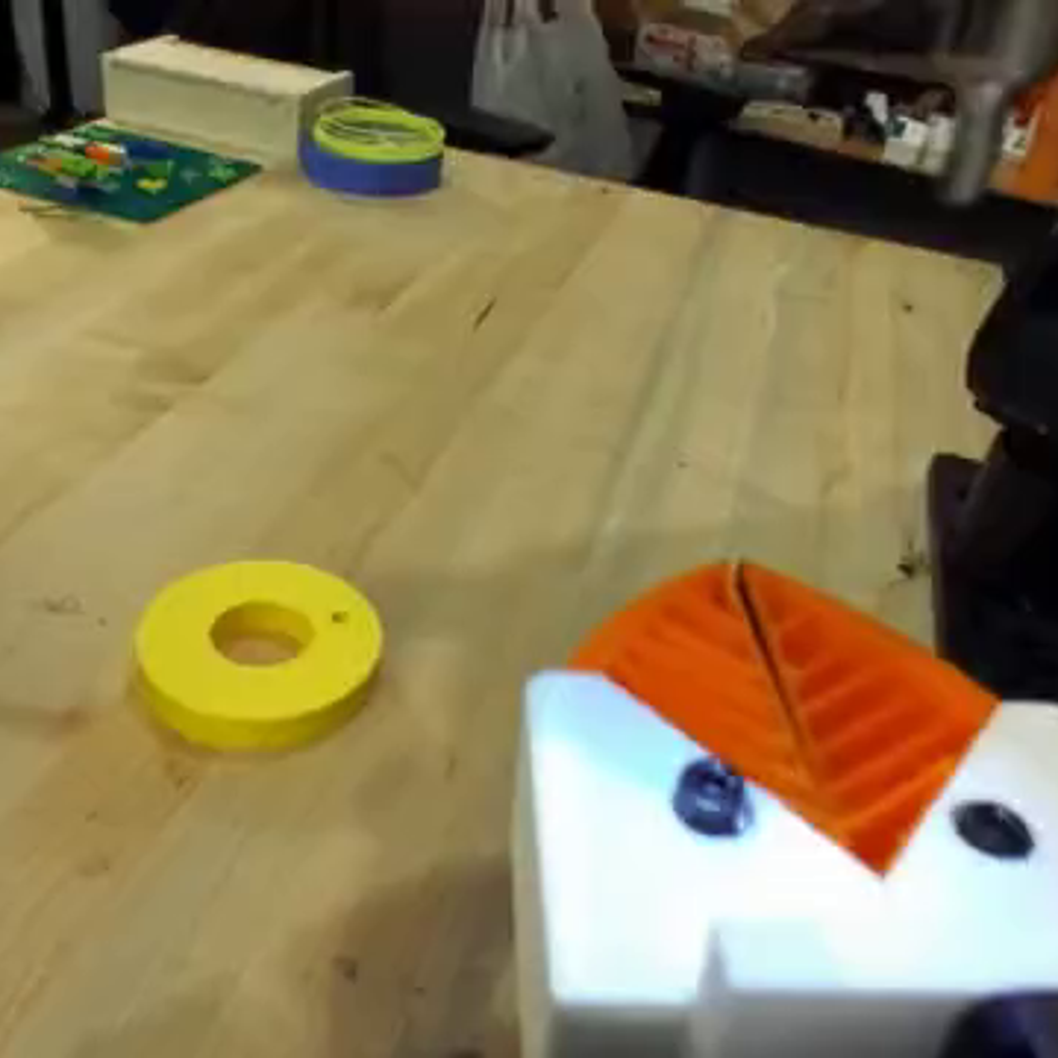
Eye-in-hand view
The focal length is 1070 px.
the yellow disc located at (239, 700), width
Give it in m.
0.085 metres
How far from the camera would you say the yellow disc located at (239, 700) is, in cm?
36.3 centimetres
